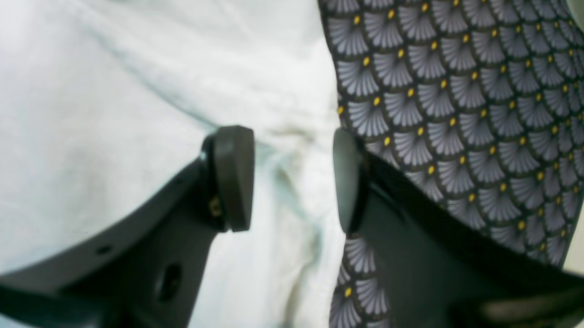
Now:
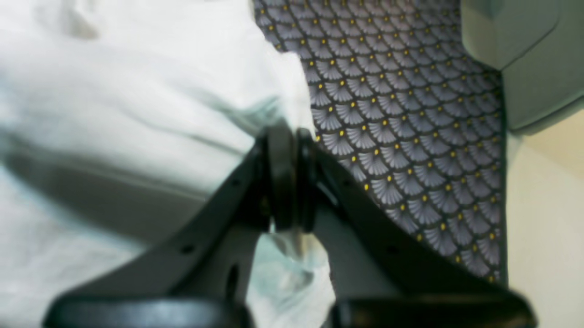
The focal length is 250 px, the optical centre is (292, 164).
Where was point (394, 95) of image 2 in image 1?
[477, 74]
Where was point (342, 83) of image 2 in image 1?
[401, 53]
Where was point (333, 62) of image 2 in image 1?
[392, 13]
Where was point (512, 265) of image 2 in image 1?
hidden
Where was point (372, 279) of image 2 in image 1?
on the gripper
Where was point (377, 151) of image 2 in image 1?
[433, 168]
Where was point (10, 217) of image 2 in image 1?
out of view
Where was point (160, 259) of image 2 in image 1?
on the gripper
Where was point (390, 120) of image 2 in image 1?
[462, 118]
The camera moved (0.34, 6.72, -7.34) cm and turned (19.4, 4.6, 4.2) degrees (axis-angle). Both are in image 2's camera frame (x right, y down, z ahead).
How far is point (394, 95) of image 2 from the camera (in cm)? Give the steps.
Same point in image 1: (477, 74)
Lens distortion: small
Corrected for the turn = (477, 74) rotated by (-19.4, -4.6, -4.2) degrees = (434, 153)
Disparity in y = 153 - 95 = 58 px
Pixels from centre = 153 - 164 = -11 px
Depth = (focal length × move down - pixels from centre × move ahead) / disparity = (250 × 6.72 - (-11) × (-7.34)) / 58 = (1680 - 80.74) / 58 = 1599.26 / 58 = 27.6 cm
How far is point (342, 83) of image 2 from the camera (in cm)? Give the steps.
Same point in image 1: (401, 53)
Lens distortion: small
Corrected for the turn = (401, 53) rotated by (-19.4, -4.6, -4.2) degrees = (365, 140)
Disparity in y = 140 - 83 = 57 px
Pixels from centre = 140 - 164 = -24 px
Depth = (focal length × move down - pixels from centre × move ahead) / disparity = (250 × 6.72 - (-24) × (-7.34)) / 57 = (1680 - 176.16) / 57 = 1503.84 / 57 = 26.4 cm
